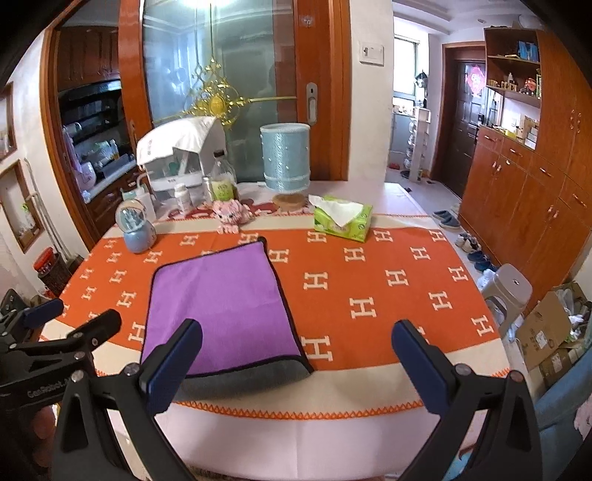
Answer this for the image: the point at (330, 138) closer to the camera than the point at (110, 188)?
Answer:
yes
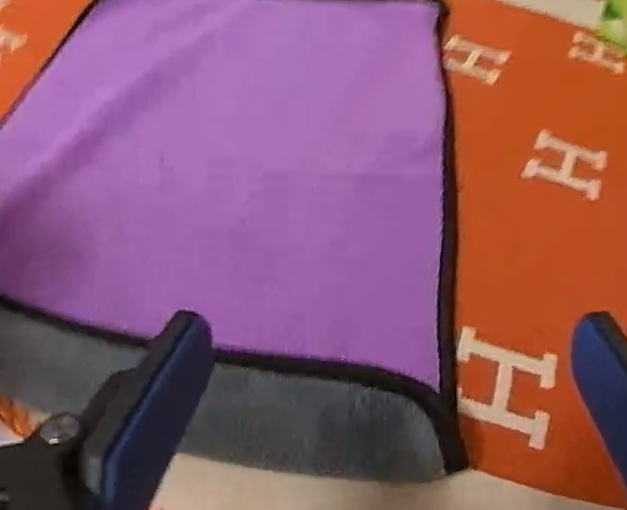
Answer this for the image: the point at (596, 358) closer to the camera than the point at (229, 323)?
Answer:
yes
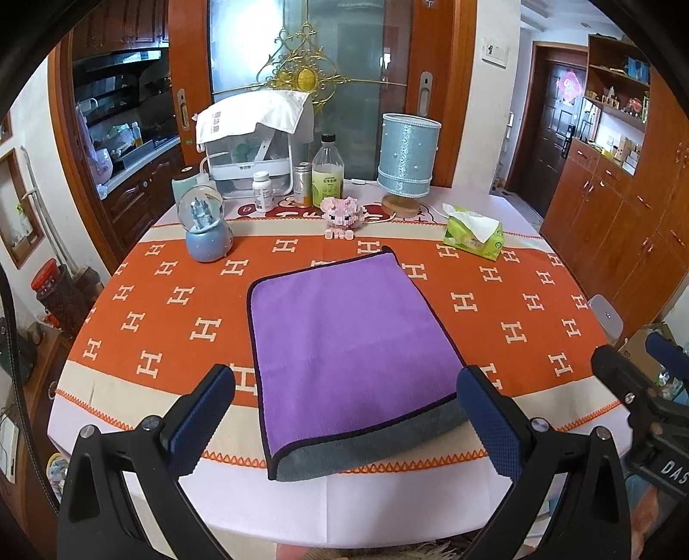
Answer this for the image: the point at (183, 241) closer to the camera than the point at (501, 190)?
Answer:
yes
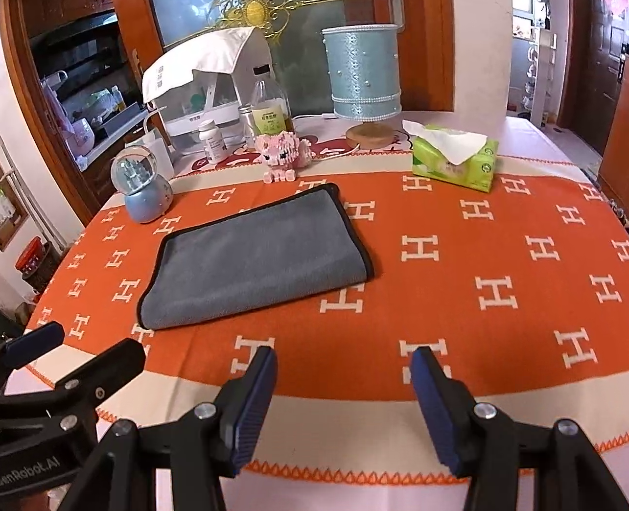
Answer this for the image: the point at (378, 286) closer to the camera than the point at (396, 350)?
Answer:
no
